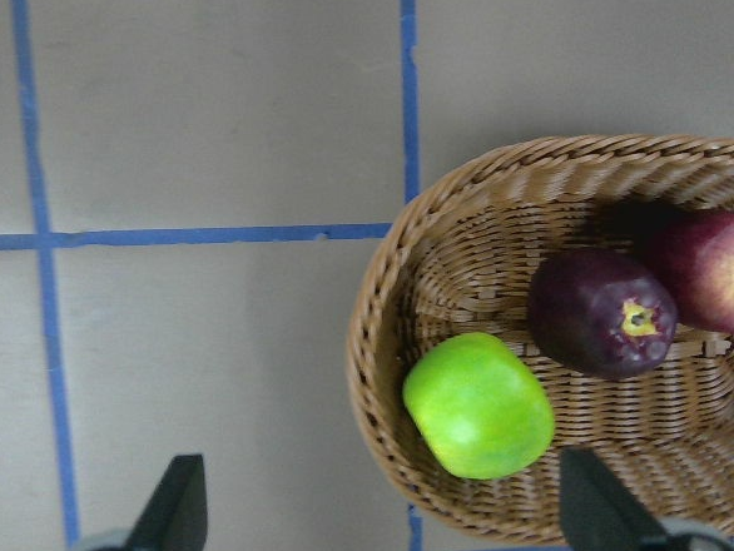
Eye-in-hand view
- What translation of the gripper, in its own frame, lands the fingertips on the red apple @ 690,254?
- Right 194 millimetres, up 37 millimetres, forward 184 millimetres.
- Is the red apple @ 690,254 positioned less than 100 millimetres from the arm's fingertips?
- No.
